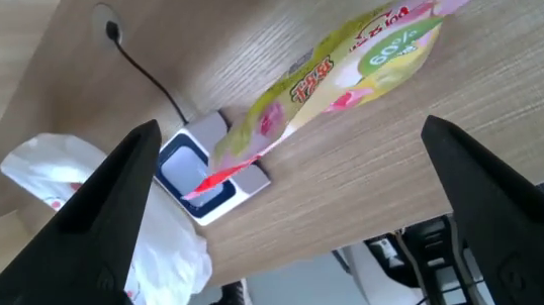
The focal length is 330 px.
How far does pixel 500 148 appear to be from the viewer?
11.47 inches

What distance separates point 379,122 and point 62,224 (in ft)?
0.985

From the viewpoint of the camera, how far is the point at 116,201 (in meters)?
0.082

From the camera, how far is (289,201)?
0.402 meters

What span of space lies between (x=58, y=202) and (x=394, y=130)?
1.786 ft

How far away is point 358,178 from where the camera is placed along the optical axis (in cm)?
35.5

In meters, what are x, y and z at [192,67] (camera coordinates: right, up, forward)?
(-0.098, 0.106, 0.403)

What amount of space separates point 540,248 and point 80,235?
0.097 m

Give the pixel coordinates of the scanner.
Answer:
[206,168]

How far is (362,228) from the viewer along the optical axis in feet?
1.215

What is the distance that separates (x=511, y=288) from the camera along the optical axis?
0.258ft

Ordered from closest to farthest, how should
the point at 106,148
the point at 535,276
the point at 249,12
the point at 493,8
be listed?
the point at 535,276 < the point at 493,8 < the point at 249,12 < the point at 106,148

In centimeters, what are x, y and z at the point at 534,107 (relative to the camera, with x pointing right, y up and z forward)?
(21.5, 3.7, 27.2)

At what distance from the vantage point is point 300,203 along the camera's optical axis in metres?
0.396

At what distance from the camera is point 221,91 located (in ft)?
1.296

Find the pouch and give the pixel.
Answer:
(347, 77)

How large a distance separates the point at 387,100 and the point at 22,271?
30.9 cm

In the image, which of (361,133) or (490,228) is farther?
(361,133)

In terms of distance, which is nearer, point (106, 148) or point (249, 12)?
point (249, 12)
